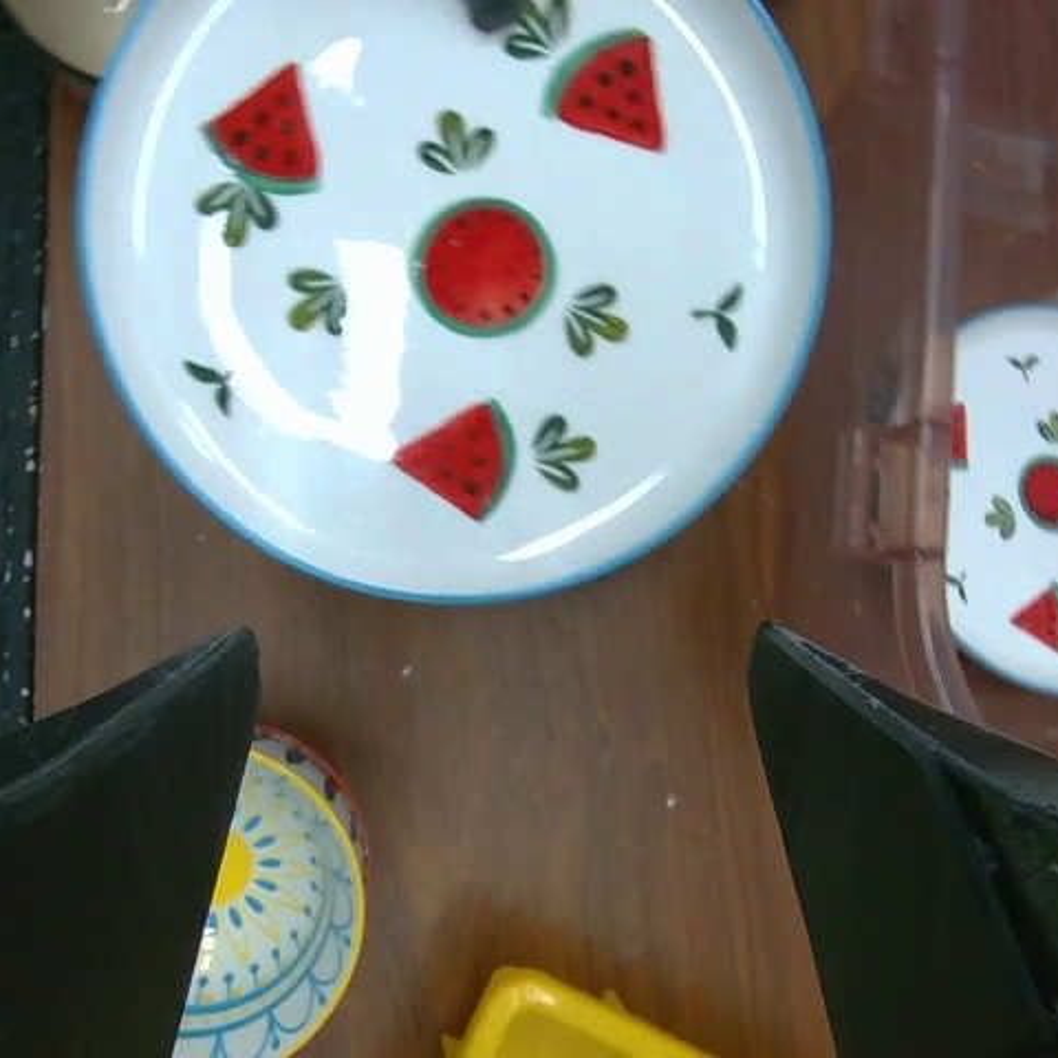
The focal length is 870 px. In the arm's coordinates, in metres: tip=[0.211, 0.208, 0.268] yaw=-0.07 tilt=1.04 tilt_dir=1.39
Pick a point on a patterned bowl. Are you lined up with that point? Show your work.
Patterned bowl: pixel (283, 935)
Going straight down, the gripper lands at: (408, 668)
Gap right in the picture ≈ -0.049 m
Gap up in the picture ≈ -0.102 m
Picture right, in the arm's axes = (cos(yaw), sin(yaw)) = (cos(-0.07), sin(-0.07)) = (0.998, -0.070)
Picture up, in the arm's axes = (-sin(yaw), cos(yaw)) = (0.070, 0.998)
Move = gap right × picture right + gap up × picture up = -0.049 × (0.998, -0.070) + (-0.102) × (0.070, 0.998) = (-0.056, -0.098) m
Target = tip + move = (0.211, 0.208) + (-0.056, -0.098) = (0.155, 0.110) m
Length of the move = √((-0.056)² + (-0.098)²) = 0.113 m
Lined up (within 0.02 m)? 0.113 ≥ 0.02, so no
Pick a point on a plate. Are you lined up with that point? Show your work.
Plate: pixel (455, 298)
Going straight down, the gripper lands at: (408, 668)
Gap right in the picture ≈ 0.002 m
Gap up in the picture ≈ 0.104 m
Picture right, in the arm's axes = (cos(yaw), sin(yaw)) = (cos(-0.07), sin(-0.07)) = (0.998, -0.070)
Picture up, in the arm's axes = (-sin(yaw), cos(yaw)) = (0.070, 0.998)
Move = gap right × picture right + gap up × picture up = 0.002 × (0.998, -0.070) + 0.104 × (0.070, 0.998) = (0.009, 0.104) m
Target = tip + move = (0.211, 0.208) + (0.009, 0.104) = (0.220, 0.312) m
Length of the move = √(0.009² + 0.104²) = 0.104 m
Lined up (within 0.02 m)? 0.104 ≥ 0.02, so no
